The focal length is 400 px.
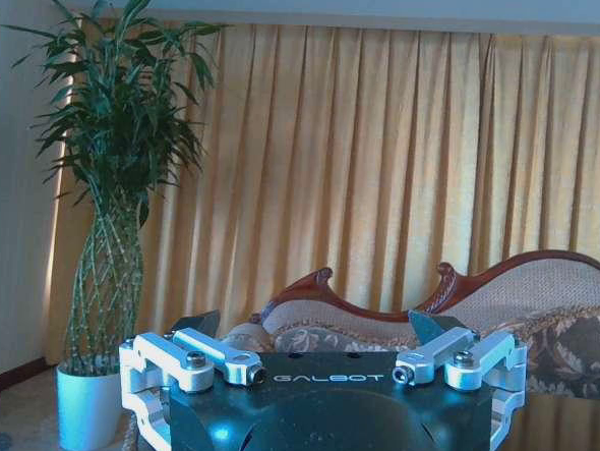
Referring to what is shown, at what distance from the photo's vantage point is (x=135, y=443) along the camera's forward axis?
1.052m

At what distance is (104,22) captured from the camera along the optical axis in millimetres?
2478

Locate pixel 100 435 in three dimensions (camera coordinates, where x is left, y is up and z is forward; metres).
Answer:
(0.908, -0.952, 1.794)

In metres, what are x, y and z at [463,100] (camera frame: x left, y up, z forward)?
(-0.980, 0.752, 2.401)

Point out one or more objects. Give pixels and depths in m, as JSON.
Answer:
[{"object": "curtain", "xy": [375, 169], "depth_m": 2.450}, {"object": "white pot", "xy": [88, 407], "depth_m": 1.756}, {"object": "sofa", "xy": [538, 312], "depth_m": 1.656}, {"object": "potted plant", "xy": [111, 179], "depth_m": 1.842}]

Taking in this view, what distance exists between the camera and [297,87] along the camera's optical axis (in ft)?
8.259

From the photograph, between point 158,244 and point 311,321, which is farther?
point 158,244

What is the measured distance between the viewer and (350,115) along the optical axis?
2479mm

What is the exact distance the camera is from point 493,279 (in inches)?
73.44

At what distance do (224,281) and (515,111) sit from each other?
2.063 meters

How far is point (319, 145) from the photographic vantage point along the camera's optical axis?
2494 mm

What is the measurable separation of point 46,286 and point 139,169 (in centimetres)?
133.7

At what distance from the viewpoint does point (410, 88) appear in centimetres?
244.9

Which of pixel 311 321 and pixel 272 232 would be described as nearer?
pixel 311 321

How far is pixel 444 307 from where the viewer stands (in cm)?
187.4

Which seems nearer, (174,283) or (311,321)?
(311,321)

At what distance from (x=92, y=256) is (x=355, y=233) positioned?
1447 millimetres

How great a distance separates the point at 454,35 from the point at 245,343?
7.097ft
